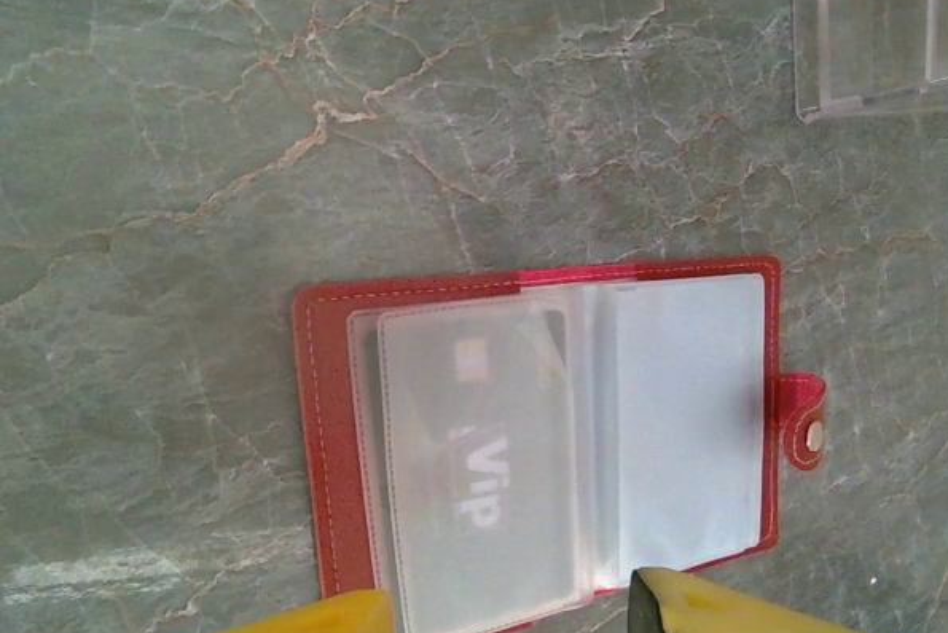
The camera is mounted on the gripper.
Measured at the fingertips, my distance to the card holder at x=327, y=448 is 8 centimeters.
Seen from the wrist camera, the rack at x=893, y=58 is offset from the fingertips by 13 centimeters to the right.
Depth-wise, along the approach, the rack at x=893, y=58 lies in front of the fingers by 18 centimeters.
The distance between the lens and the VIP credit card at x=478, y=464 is 17 centimeters.
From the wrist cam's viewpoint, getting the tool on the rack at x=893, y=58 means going up.
